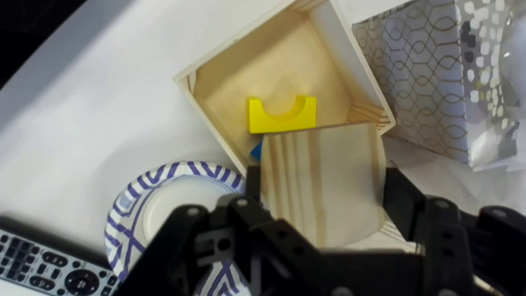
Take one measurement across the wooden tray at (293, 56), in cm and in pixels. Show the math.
True size ≈ 13.0 cm
Opposite edges: (220, 143), (360, 50)
Size in the image = √((360 - 220)² + (143 - 50)²) = 168 px
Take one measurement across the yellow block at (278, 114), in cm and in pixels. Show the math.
True size ≈ 6.3 cm
Opposite edges: (247, 115), (315, 113)
Size in the image = √((315 - 247)² + (115 - 113)²) = 68 px
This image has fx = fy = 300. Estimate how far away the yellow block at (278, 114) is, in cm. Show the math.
Distance = focal length · true size / size in the image = 300 · 6.3 / 68 = 27.8 cm
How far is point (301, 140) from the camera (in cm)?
15.5
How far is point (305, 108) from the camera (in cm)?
27.2
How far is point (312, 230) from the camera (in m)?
0.159
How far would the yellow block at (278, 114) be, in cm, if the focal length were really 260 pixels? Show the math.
Distance = focal length · true size / size in the image = 260 · 6.3 / 68 = 24.1 cm
